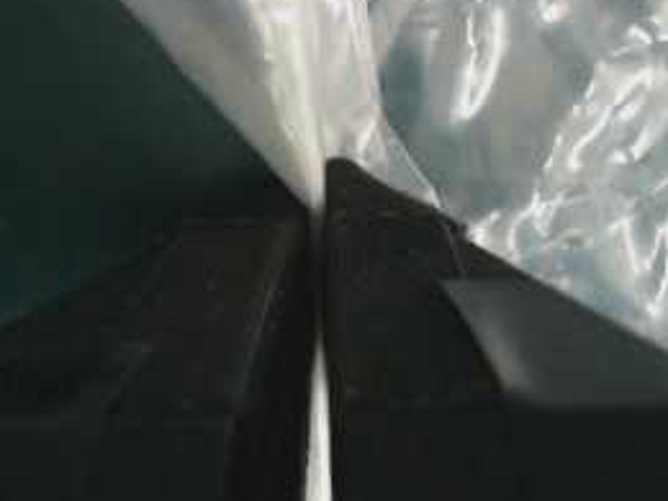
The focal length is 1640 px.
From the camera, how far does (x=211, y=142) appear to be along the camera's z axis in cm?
14.0

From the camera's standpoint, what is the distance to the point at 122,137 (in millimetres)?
134

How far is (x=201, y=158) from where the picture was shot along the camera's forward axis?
0.141m

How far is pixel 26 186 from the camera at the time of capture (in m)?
0.114

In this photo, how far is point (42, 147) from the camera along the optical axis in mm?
114

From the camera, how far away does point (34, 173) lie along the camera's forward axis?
0.114 m

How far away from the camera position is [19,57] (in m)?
0.113

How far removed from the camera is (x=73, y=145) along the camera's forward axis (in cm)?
11.5
